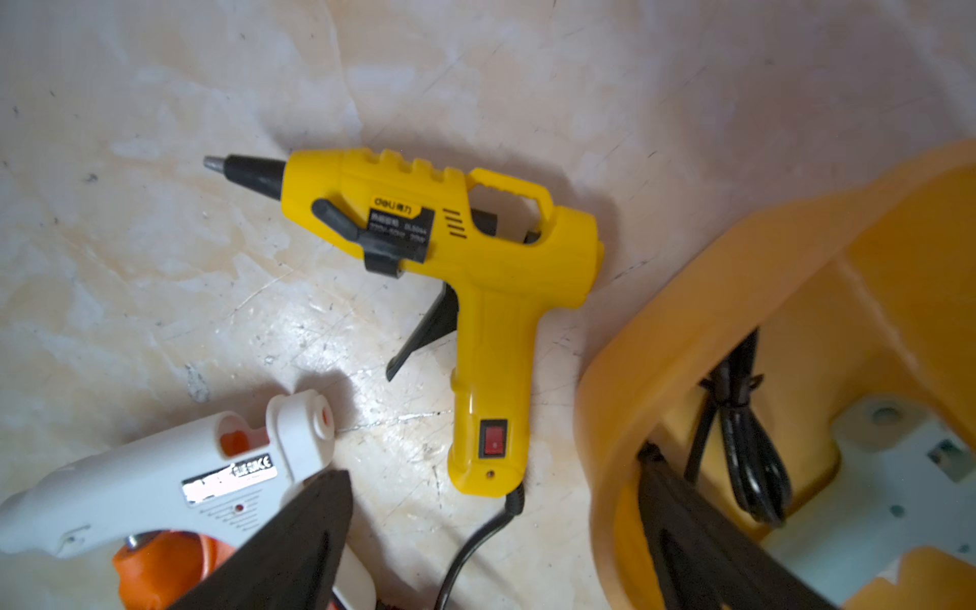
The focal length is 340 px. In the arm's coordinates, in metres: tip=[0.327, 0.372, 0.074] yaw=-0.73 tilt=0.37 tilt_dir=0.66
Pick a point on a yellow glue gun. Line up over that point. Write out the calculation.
Yellow glue gun: pixel (388, 208)
Where the gripper would land: (485, 429)
Error right in the picture: about -0.033 m
Error up in the picture: about 0.078 m
Picture right, in the arm's axes = (cos(yaw), sin(yaw)) = (cos(-0.73), sin(-0.73)) = (0.745, -0.667)
Picture up, in the arm's axes = (-sin(yaw), cos(yaw)) = (0.667, 0.745)
Move = error right * picture right + error up * picture up = -0.033 * (0.745, -0.667) + 0.078 * (0.667, 0.745) = (0.027, 0.080) m
Goal = tip + move = (0.327, 0.372) + (0.027, 0.080) = (0.354, 0.452) m
Distance to move = sqrt(0.027^2 + 0.080^2) = 0.084 m
Lined up before the move (within 0.02 m)? 0.084 >= 0.02, so no
